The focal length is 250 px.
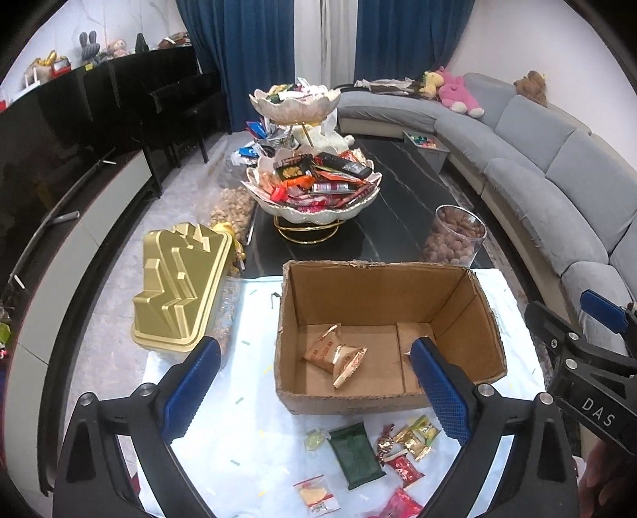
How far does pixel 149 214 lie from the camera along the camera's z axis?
50.40 inches

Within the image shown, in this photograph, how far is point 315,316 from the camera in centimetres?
35.2

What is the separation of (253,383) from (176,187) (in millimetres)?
1639

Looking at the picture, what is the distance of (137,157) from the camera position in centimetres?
106.5

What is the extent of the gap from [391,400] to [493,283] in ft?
1.316

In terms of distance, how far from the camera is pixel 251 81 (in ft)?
5.717

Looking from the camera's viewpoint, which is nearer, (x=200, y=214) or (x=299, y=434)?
(x=299, y=434)

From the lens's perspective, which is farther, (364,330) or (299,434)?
(364,330)

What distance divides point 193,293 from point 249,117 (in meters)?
2.399

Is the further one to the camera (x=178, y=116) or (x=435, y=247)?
(x=178, y=116)

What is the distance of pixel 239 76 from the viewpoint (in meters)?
1.691

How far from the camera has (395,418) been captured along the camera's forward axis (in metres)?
0.284

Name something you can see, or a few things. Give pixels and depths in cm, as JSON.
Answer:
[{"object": "red candy", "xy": [406, 470], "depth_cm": 22.1}, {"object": "two-tier shell-shaped snack stand", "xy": [315, 187], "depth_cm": 42.9}, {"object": "green packet", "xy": [358, 454], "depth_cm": 24.9}, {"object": "gold moulded lid", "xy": [179, 287], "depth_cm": 27.0}, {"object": "open cardboard box", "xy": [382, 287], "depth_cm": 29.5}]

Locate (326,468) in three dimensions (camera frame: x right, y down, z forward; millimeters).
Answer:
(14, 258, 243)

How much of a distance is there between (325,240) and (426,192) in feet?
1.218

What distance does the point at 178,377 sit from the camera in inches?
2.90

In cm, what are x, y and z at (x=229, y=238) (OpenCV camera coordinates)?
(-13.6, -5.1, 36.8)

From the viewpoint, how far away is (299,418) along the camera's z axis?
289 mm
